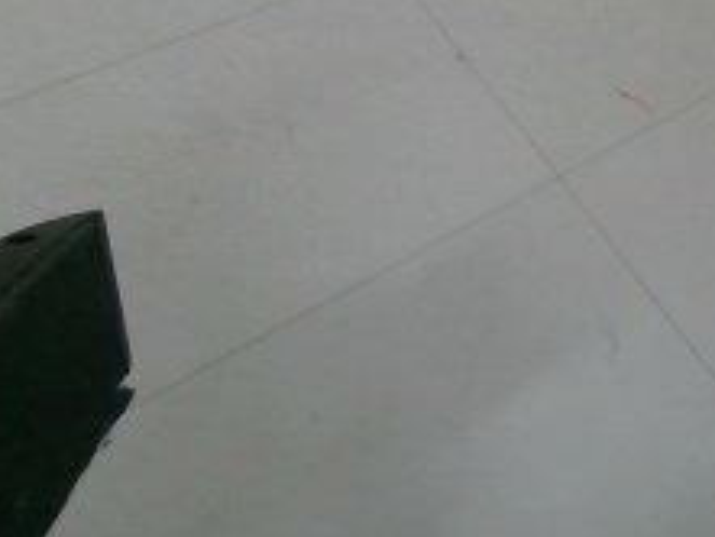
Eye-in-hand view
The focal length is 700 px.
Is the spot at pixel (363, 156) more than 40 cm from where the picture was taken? no
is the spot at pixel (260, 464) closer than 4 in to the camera no
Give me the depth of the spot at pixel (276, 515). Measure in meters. approx. 0.159 m
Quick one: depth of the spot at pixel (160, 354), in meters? approx. 0.173 m
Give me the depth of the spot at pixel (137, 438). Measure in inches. approx. 6.4 in
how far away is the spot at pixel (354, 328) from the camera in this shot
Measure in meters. approx. 0.180 m
